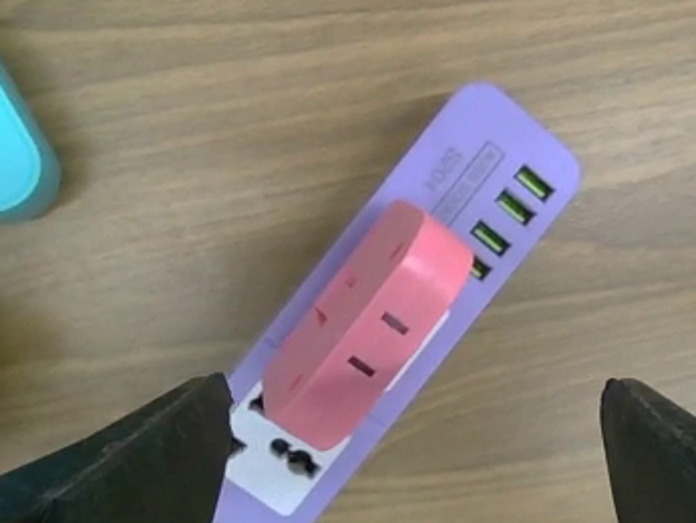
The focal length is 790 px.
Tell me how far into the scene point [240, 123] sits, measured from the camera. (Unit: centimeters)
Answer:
Depth: 26.6 cm.
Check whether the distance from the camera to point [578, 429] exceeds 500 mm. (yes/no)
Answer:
no
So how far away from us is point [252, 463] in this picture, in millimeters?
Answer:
243 mm, roughly.
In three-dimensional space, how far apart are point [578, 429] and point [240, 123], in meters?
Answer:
Roughly 0.159 m.
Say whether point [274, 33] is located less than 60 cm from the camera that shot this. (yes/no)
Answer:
yes
